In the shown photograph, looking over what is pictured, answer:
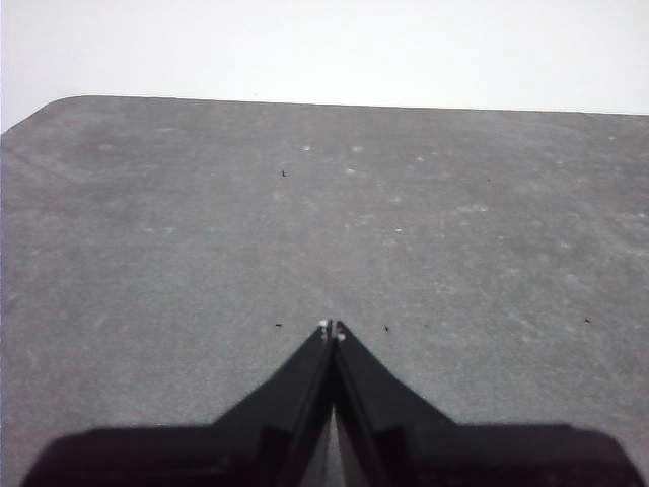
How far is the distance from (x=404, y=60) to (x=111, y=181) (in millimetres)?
474

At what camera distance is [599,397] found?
27.4cm

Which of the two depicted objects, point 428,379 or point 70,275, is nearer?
point 428,379

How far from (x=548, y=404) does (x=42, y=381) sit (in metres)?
0.288

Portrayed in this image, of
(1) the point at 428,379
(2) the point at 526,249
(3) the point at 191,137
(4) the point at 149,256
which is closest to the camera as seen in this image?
(1) the point at 428,379

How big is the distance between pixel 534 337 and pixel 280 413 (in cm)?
27.6

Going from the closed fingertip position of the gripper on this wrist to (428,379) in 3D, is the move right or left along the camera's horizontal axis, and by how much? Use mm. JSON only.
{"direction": "right", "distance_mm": 58}

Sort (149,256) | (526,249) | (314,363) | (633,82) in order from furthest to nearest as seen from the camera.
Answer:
(633,82), (526,249), (149,256), (314,363)

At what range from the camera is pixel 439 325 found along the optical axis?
0.319 metres

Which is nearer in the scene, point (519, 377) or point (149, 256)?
point (519, 377)

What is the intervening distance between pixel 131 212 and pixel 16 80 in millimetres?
443

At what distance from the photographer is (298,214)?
1.439 ft

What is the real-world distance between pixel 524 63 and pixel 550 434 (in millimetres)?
803

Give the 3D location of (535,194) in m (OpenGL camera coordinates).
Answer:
(0.225, 0.055, -0.510)

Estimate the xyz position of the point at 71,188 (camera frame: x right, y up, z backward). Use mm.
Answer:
(-255, 55, -453)

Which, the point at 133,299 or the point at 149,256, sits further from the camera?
the point at 149,256

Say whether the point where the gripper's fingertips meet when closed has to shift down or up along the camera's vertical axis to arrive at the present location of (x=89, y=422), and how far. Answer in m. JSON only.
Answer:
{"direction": "down", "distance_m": 0.066}

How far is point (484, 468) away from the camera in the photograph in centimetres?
5.2

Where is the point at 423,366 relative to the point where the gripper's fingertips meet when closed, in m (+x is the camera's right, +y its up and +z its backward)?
(0.057, -0.049, -0.153)

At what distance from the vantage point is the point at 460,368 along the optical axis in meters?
0.286

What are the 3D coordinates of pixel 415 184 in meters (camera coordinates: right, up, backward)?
(0.093, 0.068, -0.515)

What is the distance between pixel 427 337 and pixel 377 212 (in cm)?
17.4

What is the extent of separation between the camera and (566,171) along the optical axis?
0.570 meters

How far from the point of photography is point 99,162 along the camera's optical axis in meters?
0.506

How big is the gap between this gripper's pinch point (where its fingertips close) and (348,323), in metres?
0.185

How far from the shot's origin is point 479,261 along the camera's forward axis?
0.390 m

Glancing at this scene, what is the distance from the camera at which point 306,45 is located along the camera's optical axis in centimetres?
69.5
